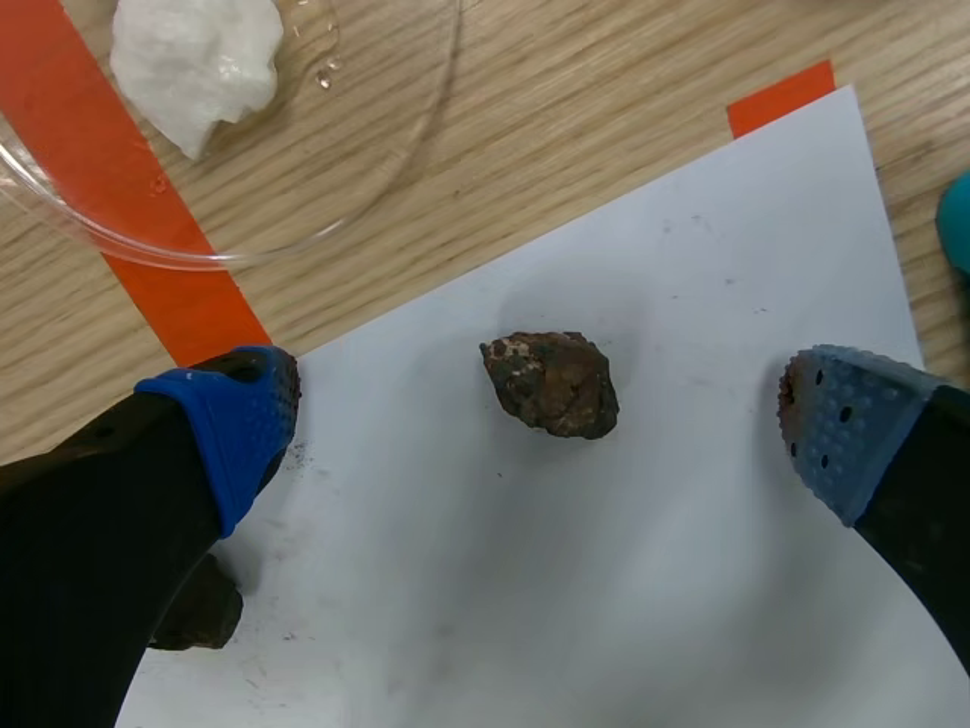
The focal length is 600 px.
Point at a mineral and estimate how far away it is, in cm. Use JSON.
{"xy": [549, 384], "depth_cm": 10.3}
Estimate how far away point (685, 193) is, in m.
0.11
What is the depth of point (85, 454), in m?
0.07
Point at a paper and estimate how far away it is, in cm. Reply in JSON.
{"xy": [637, 608], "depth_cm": 14.1}
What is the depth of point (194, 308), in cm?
11.7
